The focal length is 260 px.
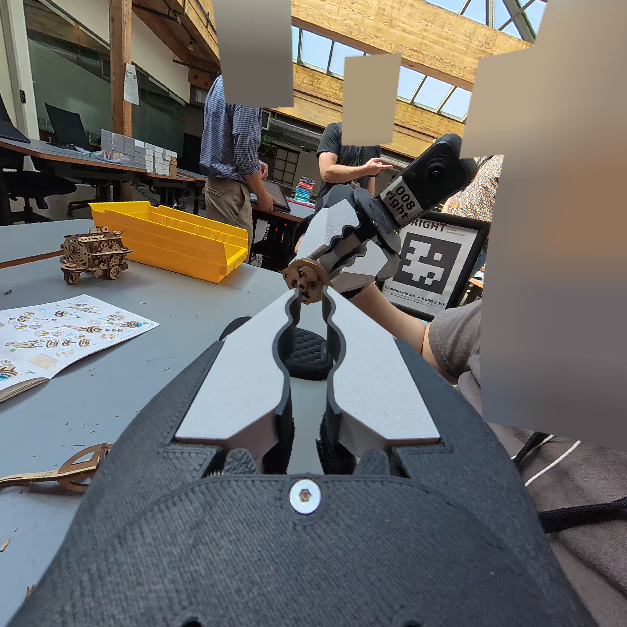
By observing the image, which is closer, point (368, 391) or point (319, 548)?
point (319, 548)

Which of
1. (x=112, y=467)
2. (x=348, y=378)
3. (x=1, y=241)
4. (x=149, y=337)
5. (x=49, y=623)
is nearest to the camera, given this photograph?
(x=49, y=623)

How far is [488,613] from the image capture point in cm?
3.8

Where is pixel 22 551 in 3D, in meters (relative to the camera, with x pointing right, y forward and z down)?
(-0.182, 0.164, 0.149)

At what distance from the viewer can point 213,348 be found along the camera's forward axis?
3.63 inches

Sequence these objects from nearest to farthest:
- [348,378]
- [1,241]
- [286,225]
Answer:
[348,378] < [1,241] < [286,225]

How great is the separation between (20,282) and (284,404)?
0.566m

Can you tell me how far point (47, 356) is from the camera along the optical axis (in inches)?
11.50

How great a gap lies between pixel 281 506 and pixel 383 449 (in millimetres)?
27

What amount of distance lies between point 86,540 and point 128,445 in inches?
0.72

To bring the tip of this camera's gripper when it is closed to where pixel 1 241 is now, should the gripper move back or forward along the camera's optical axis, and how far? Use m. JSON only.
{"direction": "forward", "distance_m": 0.358}

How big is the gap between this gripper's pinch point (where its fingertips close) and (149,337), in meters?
0.331

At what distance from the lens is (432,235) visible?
29.36 inches

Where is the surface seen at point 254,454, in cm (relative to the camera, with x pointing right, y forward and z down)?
(-1.6, 7.1, 3.8)

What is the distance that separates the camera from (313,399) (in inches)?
14.23

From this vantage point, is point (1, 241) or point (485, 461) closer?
point (485, 461)

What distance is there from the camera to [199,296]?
21.20 inches

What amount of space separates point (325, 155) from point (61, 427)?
5.861 feet

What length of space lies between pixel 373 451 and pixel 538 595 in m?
0.031

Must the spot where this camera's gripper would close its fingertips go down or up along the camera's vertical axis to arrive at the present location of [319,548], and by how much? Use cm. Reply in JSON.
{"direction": "down", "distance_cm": 5.3}

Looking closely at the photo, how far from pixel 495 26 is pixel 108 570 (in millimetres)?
7136

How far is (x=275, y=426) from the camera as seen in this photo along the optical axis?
0.232 feet

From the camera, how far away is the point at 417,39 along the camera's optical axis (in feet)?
11.077

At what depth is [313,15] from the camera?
330.8 cm

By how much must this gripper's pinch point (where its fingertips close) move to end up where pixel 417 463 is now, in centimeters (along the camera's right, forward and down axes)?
(2.4, -9.4, 4.8)

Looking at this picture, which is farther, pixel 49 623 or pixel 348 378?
pixel 348 378

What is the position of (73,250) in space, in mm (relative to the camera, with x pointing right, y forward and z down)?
(-398, 437, -105)
